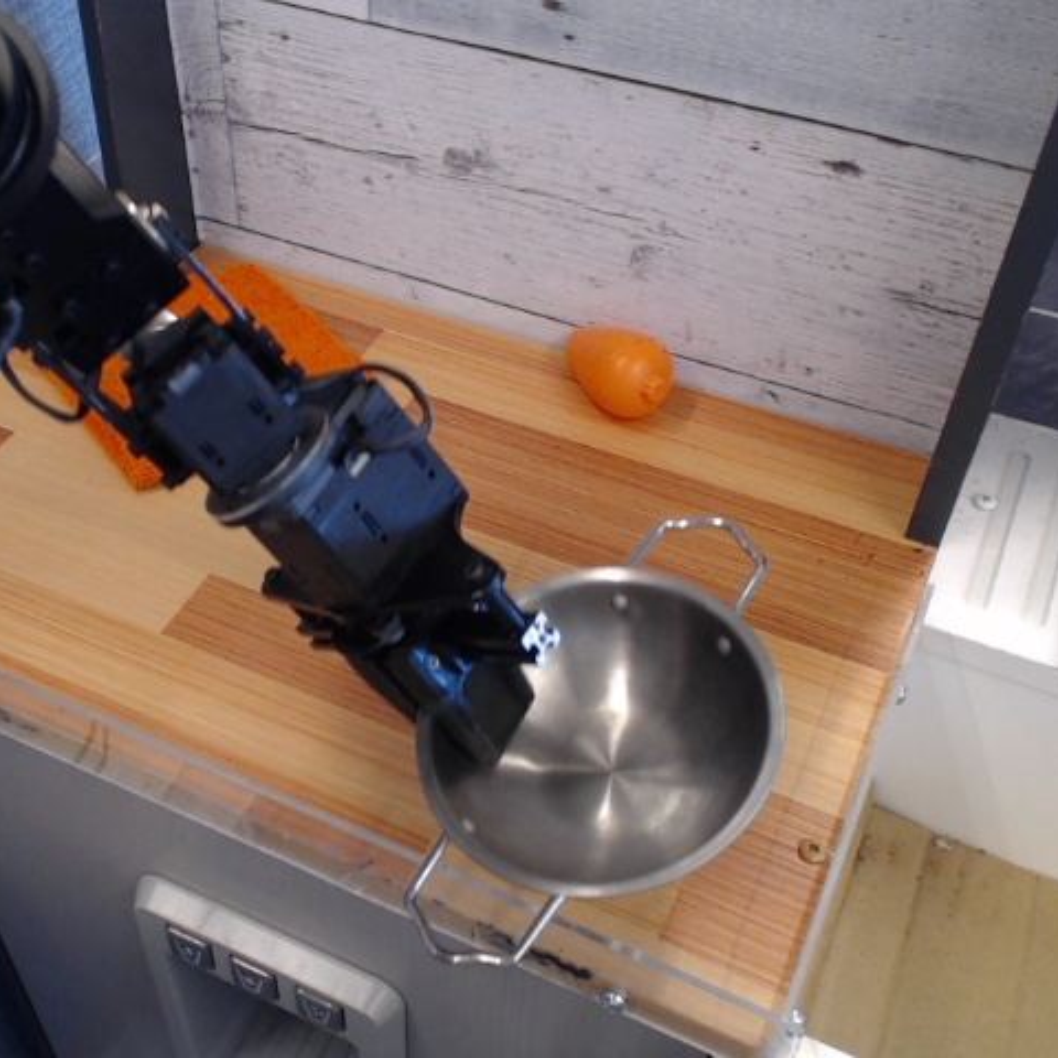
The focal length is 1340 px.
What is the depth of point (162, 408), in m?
0.319
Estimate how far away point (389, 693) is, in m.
0.380
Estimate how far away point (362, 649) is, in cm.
37.6
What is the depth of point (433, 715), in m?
0.386
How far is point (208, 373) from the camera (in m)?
0.320
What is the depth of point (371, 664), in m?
0.373
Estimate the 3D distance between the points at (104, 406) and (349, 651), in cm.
9.9
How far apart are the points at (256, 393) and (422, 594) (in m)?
0.065
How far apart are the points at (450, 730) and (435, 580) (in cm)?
6.8
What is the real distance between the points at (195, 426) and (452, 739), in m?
0.126
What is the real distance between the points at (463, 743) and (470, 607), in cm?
5.8
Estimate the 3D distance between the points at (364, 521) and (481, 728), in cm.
6.7
